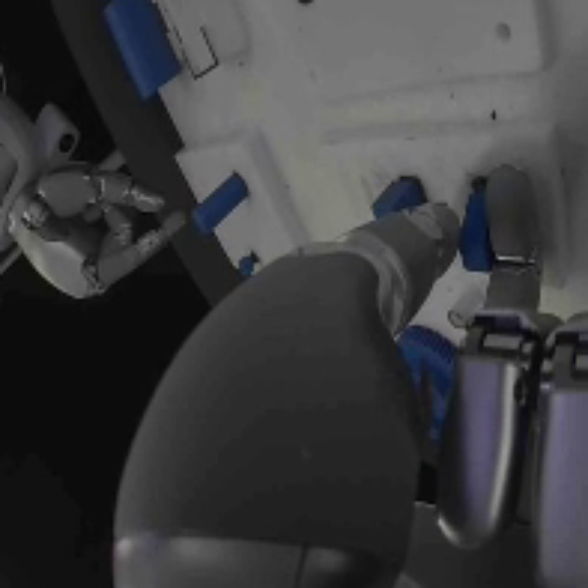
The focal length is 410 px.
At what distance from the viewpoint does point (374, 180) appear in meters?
0.169

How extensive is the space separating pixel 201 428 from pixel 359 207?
149 mm

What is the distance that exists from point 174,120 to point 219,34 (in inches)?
6.94

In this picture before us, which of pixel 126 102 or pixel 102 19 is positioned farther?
pixel 126 102

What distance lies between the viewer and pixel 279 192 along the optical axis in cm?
25.2

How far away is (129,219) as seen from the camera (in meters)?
0.425

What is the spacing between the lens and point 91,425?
2.858ft

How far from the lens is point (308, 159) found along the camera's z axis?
0.709 ft

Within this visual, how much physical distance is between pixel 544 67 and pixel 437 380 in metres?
0.159

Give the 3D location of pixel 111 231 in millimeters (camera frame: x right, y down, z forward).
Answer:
(-194, -50, 417)

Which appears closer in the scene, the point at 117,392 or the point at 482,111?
the point at 482,111

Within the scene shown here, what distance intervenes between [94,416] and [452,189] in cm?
92.5

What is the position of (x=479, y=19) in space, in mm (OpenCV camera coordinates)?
(47, -61, 91)

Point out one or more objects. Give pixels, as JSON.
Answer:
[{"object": "small blue peg", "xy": [470, 237]}]

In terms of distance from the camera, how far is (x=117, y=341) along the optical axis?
844 millimetres

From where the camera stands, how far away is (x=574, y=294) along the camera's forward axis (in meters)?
0.125

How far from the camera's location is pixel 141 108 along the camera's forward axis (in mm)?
427

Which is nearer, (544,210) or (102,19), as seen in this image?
(544,210)
